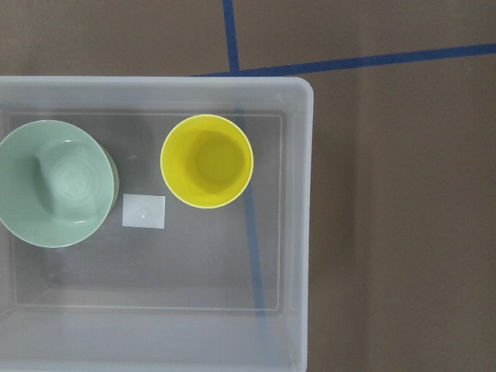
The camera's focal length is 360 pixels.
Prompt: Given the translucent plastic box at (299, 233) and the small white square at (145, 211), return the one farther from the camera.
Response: the small white square

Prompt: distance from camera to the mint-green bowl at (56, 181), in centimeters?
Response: 38.5 cm

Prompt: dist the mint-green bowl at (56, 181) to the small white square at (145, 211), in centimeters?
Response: 10.0 cm

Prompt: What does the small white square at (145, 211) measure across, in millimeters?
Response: 47 mm

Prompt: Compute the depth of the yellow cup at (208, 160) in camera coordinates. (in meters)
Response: 0.380 m

